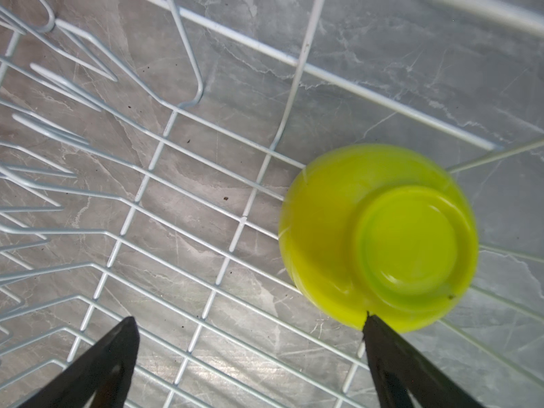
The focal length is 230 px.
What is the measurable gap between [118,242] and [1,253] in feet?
0.399

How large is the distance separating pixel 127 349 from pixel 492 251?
0.819 feet

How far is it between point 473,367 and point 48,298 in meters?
0.355

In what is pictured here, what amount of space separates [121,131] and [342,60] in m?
0.196

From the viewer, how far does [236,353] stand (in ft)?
0.626

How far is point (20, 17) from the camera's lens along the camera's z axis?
0.605 ft

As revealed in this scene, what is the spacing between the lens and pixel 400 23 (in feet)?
0.631

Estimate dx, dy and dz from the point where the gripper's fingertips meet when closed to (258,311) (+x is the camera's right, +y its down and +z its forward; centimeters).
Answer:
(-0.1, 3.4, 9.4)

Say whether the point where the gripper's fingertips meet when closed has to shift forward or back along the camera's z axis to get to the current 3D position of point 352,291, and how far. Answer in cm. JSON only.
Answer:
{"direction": "forward", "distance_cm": 2.0}

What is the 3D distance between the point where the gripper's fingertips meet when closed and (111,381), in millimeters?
51

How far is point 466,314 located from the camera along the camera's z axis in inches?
7.68

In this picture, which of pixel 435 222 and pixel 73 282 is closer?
pixel 435 222

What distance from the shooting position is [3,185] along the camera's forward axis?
185mm

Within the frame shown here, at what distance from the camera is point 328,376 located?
0.632ft

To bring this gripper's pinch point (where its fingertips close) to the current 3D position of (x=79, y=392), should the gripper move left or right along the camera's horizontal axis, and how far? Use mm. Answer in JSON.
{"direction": "left", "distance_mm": 43}

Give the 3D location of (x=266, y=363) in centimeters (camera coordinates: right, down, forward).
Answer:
(-0.6, 12.2, 19.2)

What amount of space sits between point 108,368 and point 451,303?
137mm

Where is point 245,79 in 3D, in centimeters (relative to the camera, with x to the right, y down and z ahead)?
(-2.3, -9.8, 19.0)

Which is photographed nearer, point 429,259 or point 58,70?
point 429,259

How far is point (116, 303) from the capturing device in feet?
0.618

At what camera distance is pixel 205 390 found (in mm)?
190

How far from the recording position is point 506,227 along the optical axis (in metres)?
0.195

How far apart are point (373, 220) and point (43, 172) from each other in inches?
10.19

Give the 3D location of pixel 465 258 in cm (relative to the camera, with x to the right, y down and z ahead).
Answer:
(8.3, 2.2, 10.9)

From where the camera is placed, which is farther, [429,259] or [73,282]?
[73,282]
